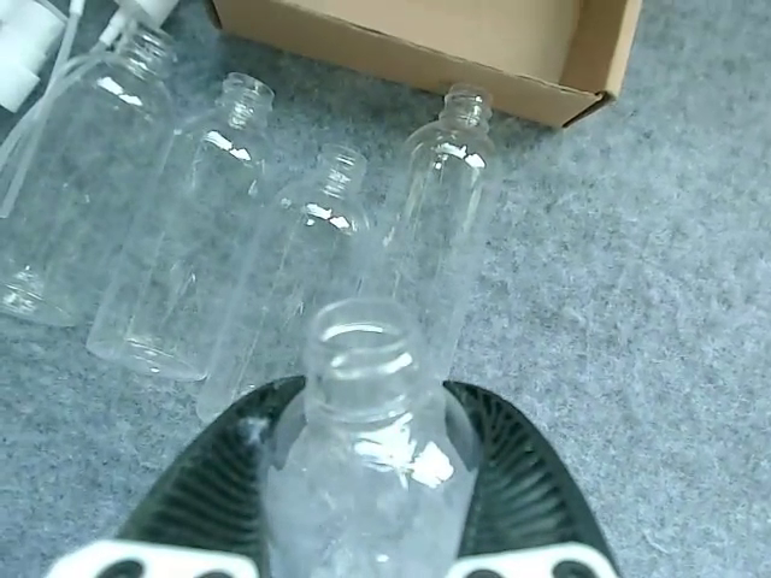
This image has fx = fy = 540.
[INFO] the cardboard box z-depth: 23 cm
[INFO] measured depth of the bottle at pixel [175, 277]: 22 cm
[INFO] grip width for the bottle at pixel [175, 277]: 4 cm
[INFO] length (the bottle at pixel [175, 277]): 13 cm
